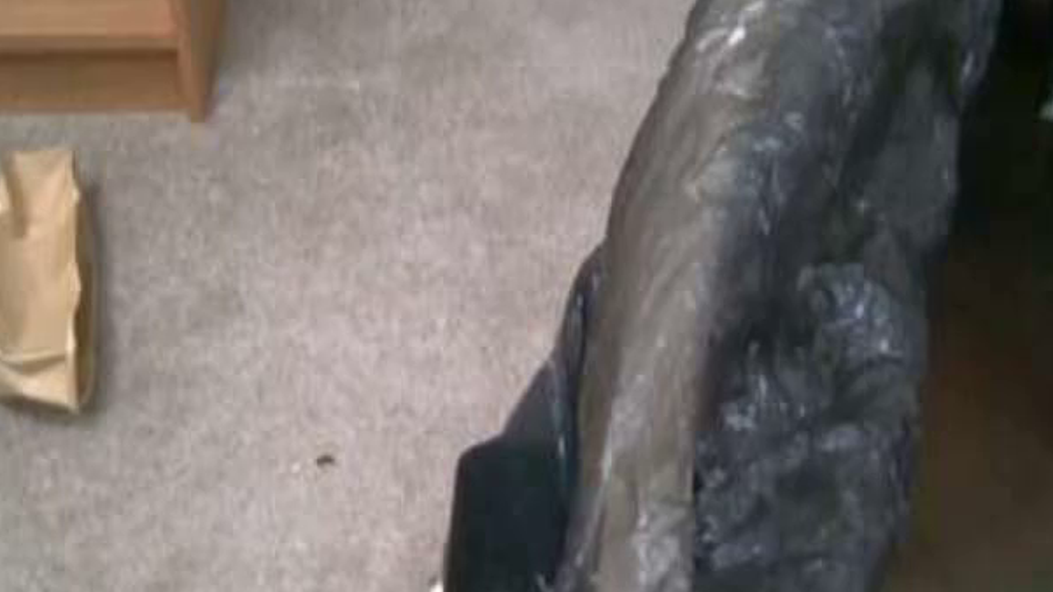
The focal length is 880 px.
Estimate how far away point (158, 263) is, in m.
0.756
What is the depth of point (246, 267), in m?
0.762
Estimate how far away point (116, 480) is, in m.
0.637
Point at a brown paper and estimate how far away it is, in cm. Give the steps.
Location: (28, 242)
Edge pixels: (29, 151), (29, 400)
Span in pixels = 400 - 151 = 249 px
Physical span ≈ 19.3 cm
Depth = focal length · physical span / span in pixels = 880 · 19.3 / 249 = 68.2 cm
